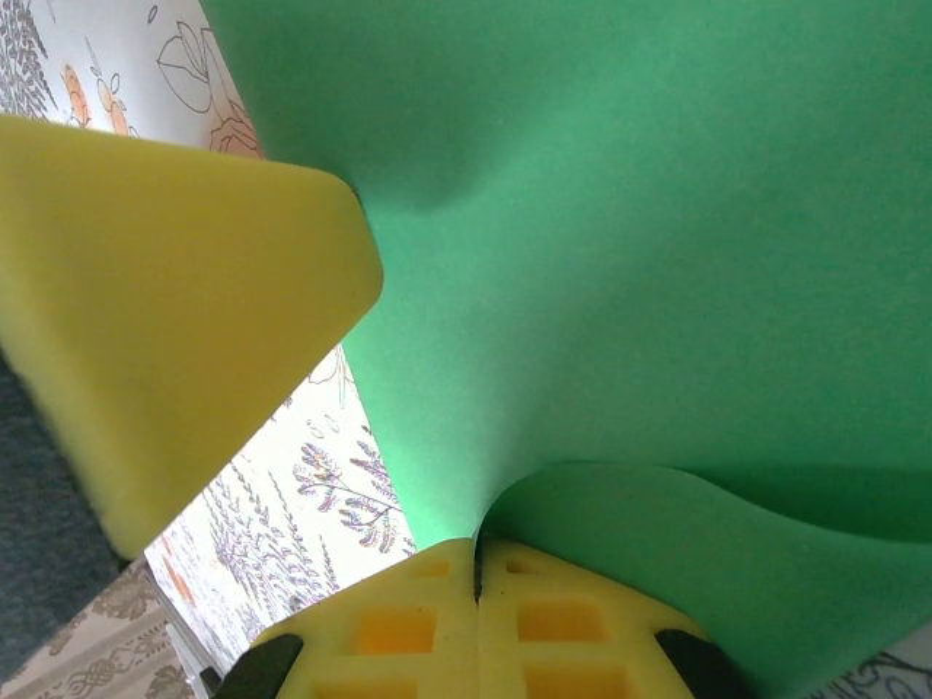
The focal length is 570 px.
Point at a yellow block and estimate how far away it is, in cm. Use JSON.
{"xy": [179, 283], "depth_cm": 4.6}
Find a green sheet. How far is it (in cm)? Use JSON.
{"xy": [648, 211], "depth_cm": 5.5}
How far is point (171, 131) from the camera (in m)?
0.134
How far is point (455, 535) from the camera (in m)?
0.101
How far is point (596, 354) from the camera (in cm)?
6.6
